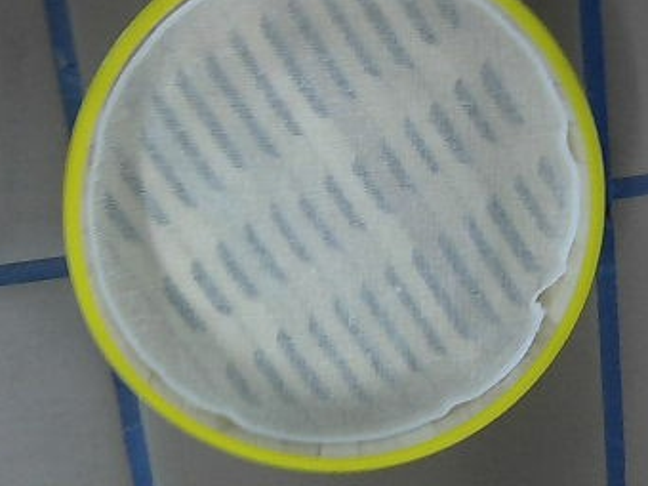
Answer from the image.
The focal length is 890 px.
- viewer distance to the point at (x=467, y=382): 0.40 m.
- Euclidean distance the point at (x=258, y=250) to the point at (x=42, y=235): 0.10 m.
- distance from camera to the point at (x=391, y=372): 0.41 m.
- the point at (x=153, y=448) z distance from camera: 0.44 m.
